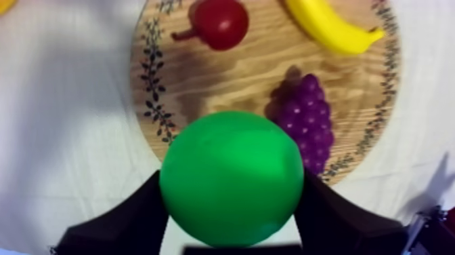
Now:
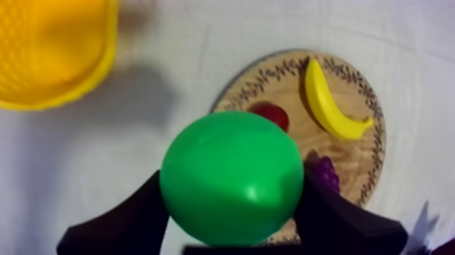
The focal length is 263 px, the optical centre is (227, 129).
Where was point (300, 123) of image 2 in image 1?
[272, 27]
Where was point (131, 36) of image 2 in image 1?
out of view
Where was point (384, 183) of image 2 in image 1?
[398, 122]
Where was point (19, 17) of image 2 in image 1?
out of view
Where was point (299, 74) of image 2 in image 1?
out of view
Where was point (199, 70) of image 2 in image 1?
out of view
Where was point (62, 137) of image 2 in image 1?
out of view
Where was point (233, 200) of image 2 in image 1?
moved
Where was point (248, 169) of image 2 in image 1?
moved
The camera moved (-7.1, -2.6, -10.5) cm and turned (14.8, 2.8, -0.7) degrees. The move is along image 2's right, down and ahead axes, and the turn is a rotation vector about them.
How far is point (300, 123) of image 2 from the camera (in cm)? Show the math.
Same point in image 1: (272, 27)
Lens distortion: too large to triangulate
Estimated depth ≈ 38.0 cm
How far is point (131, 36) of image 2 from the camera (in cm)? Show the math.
Same point in image 1: out of view, so can't triangulate
Estimated depth ≈ 33.0 cm
